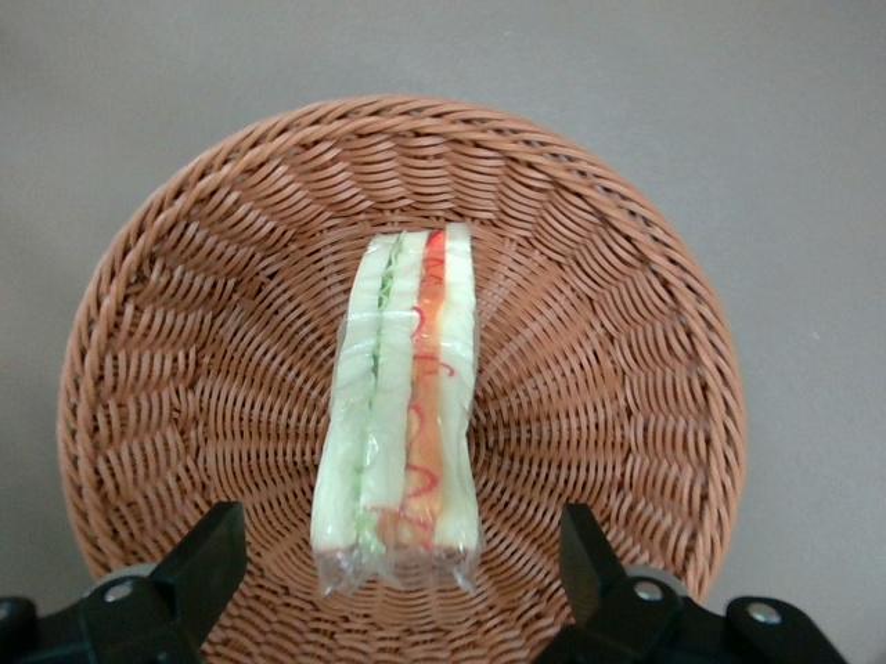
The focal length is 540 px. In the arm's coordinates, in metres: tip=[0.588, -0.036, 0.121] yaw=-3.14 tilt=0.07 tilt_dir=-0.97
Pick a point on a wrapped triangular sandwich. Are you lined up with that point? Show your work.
Wrapped triangular sandwich: at (402, 429)
Going straight down, the gripper lands at: (406, 511)
Gap right in the picture ≈ -0.002 m
Gap up in the picture ≈ 0.023 m
Picture right, in the arm's axes = (cos(yaw), sin(yaw)) = (cos(-3.14), sin(-3.14)) = (-1.000, -0.002)
Picture up, in the arm's axes = (-sin(yaw), cos(yaw)) = (0.002, -1.000)
Move = gap right × picture right + gap up × picture up = -0.002 × (-1.000, -0.002) + 0.023 × (0.002, -1.000) = (0.002, -0.023) m
New position = tip + move = (0.588, -0.036) + (0.002, -0.023) = (0.590, -0.059) m
Length of the move = √(0.002² + (-0.023)²) = 0.023 m
Lined up (within 0.02 m)? 0.023 ≥ 0.02, so no
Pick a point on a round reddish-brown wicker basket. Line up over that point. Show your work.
Round reddish-brown wicker basket: at (180, 346)
Going straight down, the gripper lands at: (406, 511)
Gap right in the picture ≈ -0.121 m
Gap up in the picture ≈ 0.038 m
Picture right, in the arm's axes = (cos(yaw), sin(yaw)) = (cos(-3.14), sin(-3.14)) = (-1.000, -0.002)
Picture up, in the arm's axes = (-sin(yaw), cos(yaw)) = (0.002, -1.000)
Move = gap right × picture right + gap up × picture up = -0.121 × (-1.000, -0.002) + 0.038 × (0.002, -1.000) = (0.121, -0.038) m
New position = tip + move = (0.588, -0.036) + (0.121, -0.038) = (0.709, -0.074) m
Length of the move = √(0.121² + (-0.038)²) = 0.127 m
Lined up before moving (within 0.02 m)? 0.127 ≥ 0.02, so no
